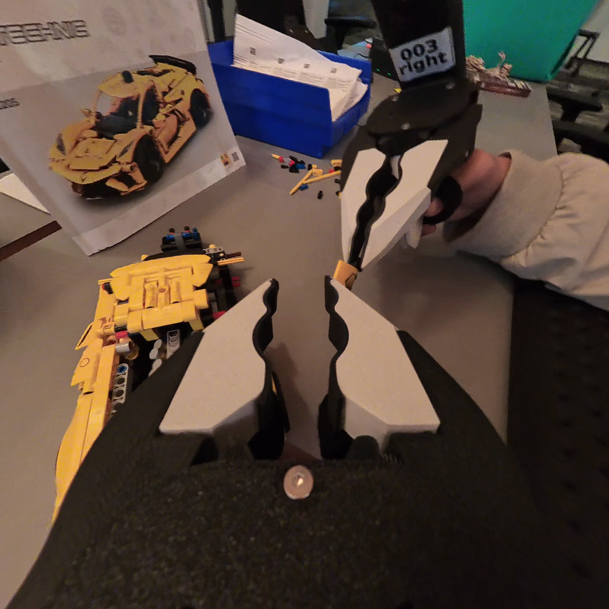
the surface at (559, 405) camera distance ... 8 inches.
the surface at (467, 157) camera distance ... 6 inches.
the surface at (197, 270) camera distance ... 7 inches.
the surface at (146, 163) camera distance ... 12 inches.
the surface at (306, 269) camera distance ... 12 inches.
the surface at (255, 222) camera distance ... 13 inches.
